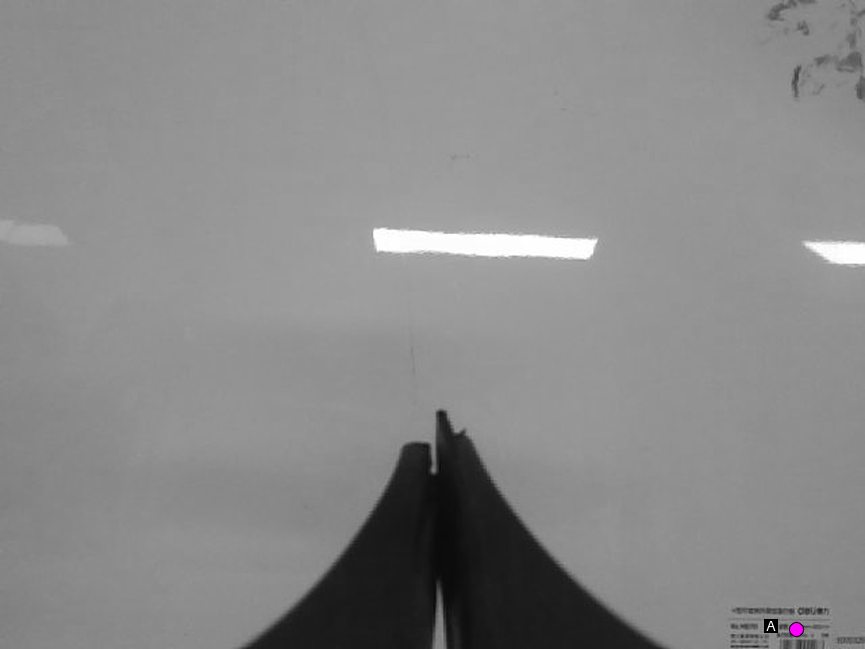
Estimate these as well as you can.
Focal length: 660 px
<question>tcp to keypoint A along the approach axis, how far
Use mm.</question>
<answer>153 mm</answer>
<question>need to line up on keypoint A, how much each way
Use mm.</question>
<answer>175 mm to the right; 189 mm down</answer>
